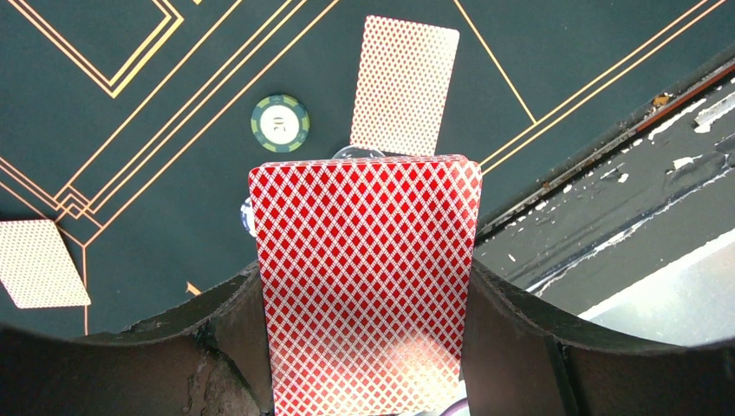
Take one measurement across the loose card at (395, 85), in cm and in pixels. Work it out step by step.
Physical span ≈ 6.2 cm
Edge pixels: (358, 80), (446, 94)
Apparent span = sqrt((446 - 358)^2 + (94 - 80)^2) = 89 px
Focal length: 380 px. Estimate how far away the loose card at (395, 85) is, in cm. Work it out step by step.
Distance = focal length * physical span / apparent span = 380 * 6.2 / 89 = 26.5 cm
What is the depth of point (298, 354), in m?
0.12
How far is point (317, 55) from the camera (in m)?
0.25
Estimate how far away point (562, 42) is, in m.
0.25
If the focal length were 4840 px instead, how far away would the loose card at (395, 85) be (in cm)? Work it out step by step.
Distance = focal length * physical span / apparent span = 4840 * 6.2 / 89 = 337.2 cm
